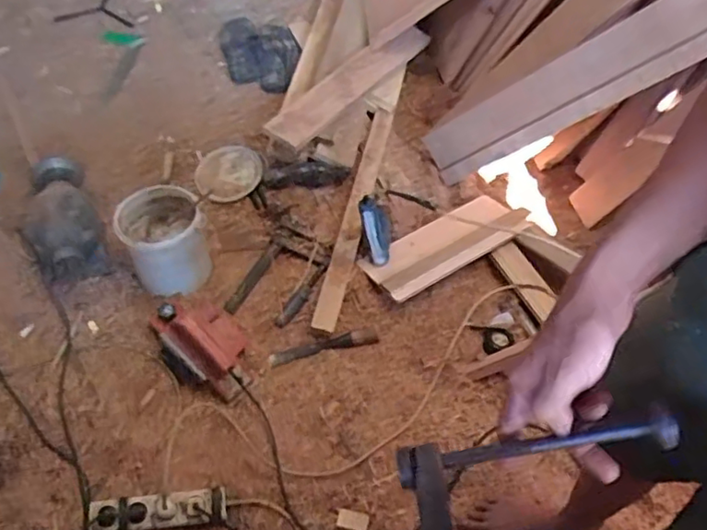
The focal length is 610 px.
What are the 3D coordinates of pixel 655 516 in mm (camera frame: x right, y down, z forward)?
(590, 491, 1188)

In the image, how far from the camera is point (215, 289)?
1524mm

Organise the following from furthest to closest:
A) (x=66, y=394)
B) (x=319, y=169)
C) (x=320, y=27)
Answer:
(x=320, y=27), (x=319, y=169), (x=66, y=394)

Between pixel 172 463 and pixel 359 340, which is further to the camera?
pixel 359 340

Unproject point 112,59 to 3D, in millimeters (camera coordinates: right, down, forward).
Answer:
(-840, -716, 2164)

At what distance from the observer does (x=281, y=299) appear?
4.923 feet

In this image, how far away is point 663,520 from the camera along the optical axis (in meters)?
1.181

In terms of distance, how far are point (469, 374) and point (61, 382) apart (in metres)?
0.932

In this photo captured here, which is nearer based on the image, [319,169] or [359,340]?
[359,340]

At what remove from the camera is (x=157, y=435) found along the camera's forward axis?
127.3 cm

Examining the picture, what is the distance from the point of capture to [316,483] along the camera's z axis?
125.5 centimetres

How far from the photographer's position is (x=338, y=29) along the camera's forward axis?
2.013 meters

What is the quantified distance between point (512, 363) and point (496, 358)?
5.2 centimetres

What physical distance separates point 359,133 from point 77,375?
3.445 feet

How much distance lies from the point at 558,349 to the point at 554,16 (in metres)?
1.430

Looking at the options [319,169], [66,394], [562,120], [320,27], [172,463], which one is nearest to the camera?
[172,463]

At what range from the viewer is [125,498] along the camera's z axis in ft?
3.907

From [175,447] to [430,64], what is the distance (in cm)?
140.5

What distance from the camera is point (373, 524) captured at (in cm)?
121.5

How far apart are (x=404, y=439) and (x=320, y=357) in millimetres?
275

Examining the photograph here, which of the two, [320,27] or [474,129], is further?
[320,27]

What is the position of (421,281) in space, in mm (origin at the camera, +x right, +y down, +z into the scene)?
(163, 40, 1475)

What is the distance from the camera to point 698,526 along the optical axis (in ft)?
2.247
